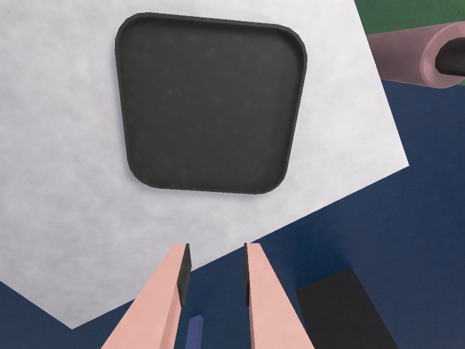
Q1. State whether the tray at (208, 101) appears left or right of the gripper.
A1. Left

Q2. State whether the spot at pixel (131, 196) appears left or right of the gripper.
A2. Left

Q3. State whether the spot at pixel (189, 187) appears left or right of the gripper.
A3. Left

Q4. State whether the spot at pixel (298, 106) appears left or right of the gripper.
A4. Right

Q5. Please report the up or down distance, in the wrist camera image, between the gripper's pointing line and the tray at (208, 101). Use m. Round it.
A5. 0.03 m up

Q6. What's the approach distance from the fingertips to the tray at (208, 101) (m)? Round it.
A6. 0.31 m

